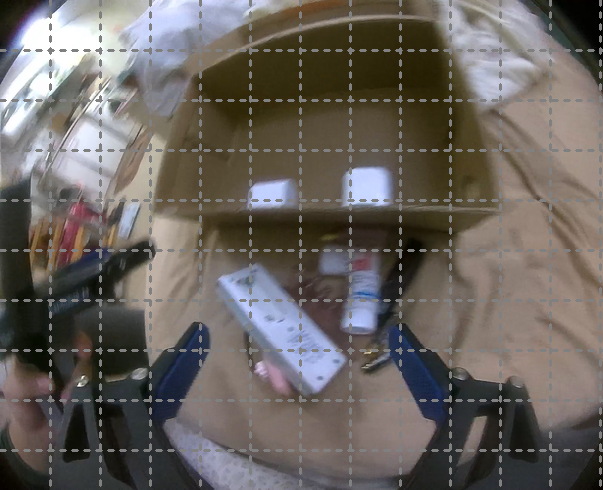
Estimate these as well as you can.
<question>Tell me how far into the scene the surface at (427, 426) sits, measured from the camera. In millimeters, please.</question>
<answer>138</answer>
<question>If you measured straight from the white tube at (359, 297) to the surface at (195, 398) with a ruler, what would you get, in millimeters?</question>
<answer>229</answer>
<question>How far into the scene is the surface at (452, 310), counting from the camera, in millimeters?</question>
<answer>159</answer>
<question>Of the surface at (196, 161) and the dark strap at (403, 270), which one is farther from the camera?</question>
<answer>surface at (196, 161)</answer>
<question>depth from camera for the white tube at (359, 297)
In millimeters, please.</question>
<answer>171</answer>
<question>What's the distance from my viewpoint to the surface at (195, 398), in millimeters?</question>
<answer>227</answer>
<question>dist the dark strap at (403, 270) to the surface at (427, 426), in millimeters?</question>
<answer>141</answer>
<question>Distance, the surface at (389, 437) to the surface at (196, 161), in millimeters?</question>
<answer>349</answer>
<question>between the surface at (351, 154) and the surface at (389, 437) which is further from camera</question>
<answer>surface at (351, 154)</answer>
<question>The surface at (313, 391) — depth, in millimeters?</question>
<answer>151</answer>
